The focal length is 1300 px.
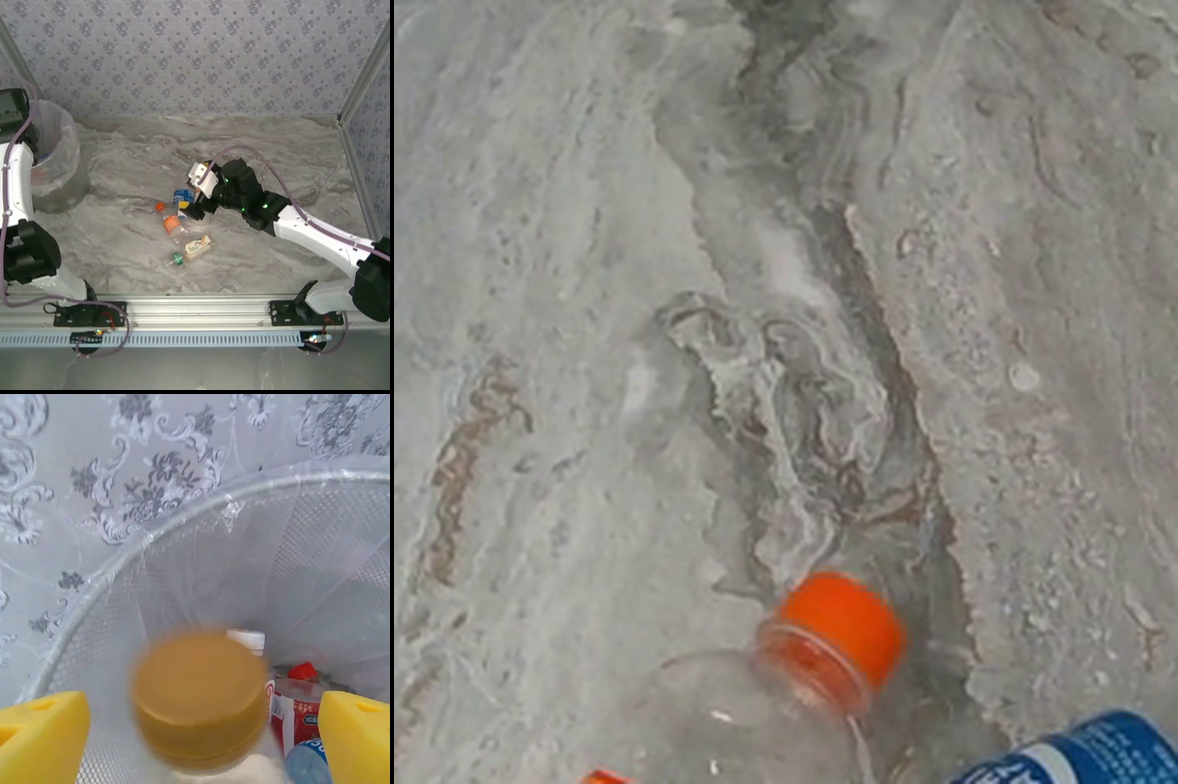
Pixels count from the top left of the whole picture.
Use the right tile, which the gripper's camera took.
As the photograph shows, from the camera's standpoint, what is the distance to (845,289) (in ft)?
1.354

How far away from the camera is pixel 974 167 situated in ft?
1.474

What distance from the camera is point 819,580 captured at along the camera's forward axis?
31.0 cm

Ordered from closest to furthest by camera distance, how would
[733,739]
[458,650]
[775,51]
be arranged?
[733,739]
[458,650]
[775,51]

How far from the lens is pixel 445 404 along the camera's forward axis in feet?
1.243

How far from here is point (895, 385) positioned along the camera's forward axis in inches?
15.45

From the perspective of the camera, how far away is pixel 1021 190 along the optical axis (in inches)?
17.50

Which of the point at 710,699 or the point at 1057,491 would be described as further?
the point at 1057,491

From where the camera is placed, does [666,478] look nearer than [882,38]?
Yes

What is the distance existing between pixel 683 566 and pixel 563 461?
4.6cm

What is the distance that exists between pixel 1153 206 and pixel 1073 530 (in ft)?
0.458

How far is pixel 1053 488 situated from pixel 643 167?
17.3 cm

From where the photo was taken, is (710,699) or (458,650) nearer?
(710,699)

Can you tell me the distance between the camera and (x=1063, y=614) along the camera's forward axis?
1.150 feet

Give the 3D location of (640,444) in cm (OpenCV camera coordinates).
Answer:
(-3.9, 1.5, 37.5)

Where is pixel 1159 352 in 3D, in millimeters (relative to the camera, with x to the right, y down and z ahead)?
(121, -13, 406)

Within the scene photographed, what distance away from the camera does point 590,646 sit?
34.0 cm

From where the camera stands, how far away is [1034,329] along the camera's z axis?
0.408m

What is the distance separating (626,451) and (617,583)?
40 mm

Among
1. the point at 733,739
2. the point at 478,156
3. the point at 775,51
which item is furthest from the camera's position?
the point at 775,51

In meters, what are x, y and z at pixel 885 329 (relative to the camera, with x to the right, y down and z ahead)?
(0.032, -0.020, 0.404)

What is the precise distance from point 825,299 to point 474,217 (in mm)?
110

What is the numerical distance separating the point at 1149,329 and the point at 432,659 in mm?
233
